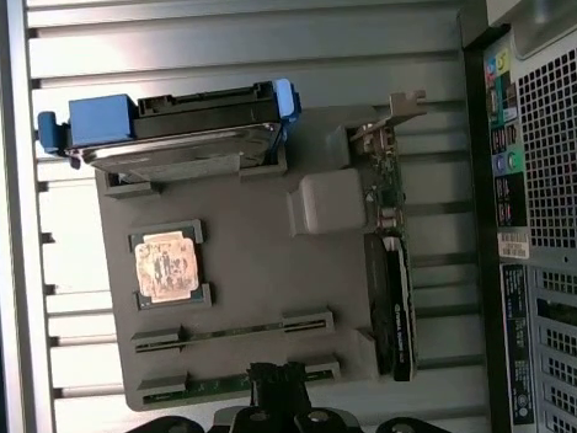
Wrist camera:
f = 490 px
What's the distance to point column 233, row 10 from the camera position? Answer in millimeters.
373 mm
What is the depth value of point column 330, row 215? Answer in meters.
0.231 m
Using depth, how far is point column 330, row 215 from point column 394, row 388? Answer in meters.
0.206 m
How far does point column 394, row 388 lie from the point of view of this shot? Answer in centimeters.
37.7 cm
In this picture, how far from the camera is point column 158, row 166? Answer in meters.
0.267 m
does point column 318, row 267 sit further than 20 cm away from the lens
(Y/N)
Y
